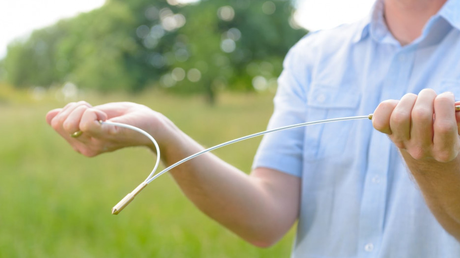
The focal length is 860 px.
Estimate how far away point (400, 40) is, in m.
1.152
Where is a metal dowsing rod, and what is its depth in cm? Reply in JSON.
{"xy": [227, 143], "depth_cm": 95.5}
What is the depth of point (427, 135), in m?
0.854
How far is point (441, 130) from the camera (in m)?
0.838
